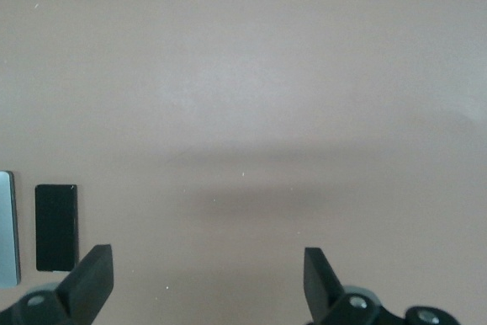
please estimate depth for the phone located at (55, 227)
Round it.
Approx. 58cm
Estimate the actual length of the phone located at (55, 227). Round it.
Approx. 16cm
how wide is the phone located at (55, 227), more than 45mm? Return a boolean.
True
